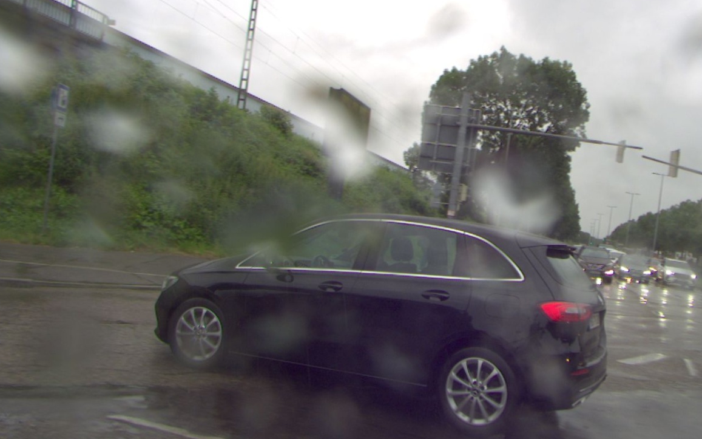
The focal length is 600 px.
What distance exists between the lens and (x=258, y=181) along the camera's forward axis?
21252mm

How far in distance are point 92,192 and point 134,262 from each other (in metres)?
4.43

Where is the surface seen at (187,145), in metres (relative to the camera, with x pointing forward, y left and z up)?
(20.07, 5.08, 2.25)

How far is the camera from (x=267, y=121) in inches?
1294

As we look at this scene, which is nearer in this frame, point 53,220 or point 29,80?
point 53,220

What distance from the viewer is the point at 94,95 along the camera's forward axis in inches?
779

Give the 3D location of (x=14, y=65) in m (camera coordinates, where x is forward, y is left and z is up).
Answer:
(20.54, 10.29, 4.60)

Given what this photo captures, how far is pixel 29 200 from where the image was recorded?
54.3 feet

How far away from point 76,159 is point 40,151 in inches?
32.8

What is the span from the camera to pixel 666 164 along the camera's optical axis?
24.3 metres

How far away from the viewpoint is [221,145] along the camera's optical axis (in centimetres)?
2096

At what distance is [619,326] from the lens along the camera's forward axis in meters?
4.60

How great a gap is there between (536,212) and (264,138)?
53.0 meters

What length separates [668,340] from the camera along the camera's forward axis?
10.5m

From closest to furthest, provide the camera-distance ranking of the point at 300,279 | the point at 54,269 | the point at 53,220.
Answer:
the point at 300,279
the point at 54,269
the point at 53,220

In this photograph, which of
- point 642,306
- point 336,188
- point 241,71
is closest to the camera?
point 642,306

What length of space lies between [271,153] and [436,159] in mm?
7686

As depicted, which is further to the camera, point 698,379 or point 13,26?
point 13,26

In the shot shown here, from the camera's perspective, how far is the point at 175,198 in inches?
686

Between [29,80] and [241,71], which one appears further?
[241,71]

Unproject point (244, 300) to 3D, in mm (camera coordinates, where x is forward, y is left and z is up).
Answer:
(5498, 921, -692)

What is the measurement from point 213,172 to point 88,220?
174 inches

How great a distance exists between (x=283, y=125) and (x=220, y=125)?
973 centimetres
